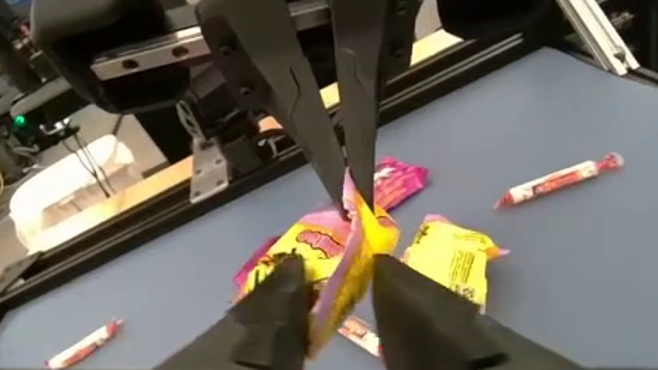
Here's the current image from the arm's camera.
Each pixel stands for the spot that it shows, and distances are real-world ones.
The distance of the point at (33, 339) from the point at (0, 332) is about 2.9 inches.
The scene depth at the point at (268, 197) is 20.2 inches.
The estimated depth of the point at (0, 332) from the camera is 20.1 inches.
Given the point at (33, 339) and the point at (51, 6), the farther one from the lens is the point at (33, 339).
